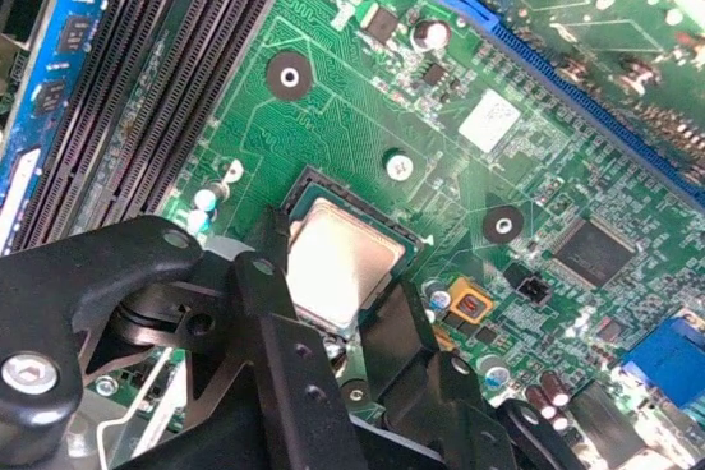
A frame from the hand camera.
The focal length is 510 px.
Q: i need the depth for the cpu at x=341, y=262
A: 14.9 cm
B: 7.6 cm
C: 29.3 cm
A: A
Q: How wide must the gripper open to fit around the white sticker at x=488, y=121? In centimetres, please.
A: 1.1 cm
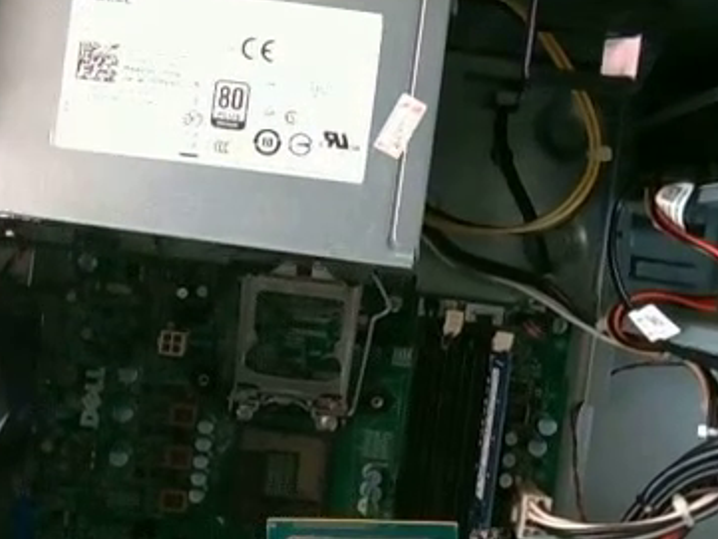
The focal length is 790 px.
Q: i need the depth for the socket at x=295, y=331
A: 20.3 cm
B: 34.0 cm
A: B
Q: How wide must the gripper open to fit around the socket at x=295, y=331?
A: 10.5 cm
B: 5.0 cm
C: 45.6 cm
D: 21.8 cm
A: B
